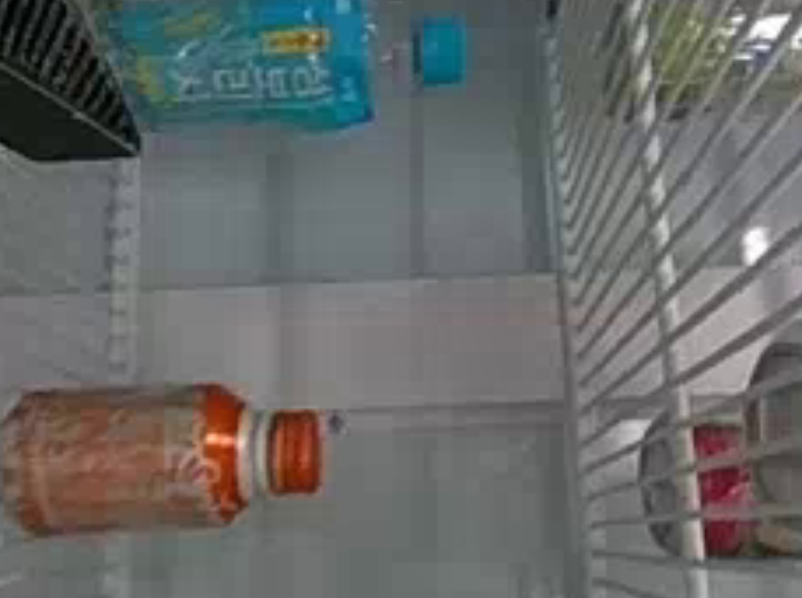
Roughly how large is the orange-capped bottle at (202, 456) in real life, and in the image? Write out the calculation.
Real size ≈ 12.9 cm
Edges: (0, 464), (319, 452)
Size in the image = √((319 - 0)² + (464 - 452)²) = 319 px
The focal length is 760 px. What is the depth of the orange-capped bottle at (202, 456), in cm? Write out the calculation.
Depth = focal length × real size / size in the image = 760 × 12.9 / 319 = 30.7 cm
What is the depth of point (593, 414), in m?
0.464
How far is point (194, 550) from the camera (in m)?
0.472
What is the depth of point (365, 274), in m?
0.511
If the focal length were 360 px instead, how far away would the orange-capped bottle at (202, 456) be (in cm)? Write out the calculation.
Depth = focal length × real size / size in the image = 360 × 12.9 / 319 = 14.6 cm
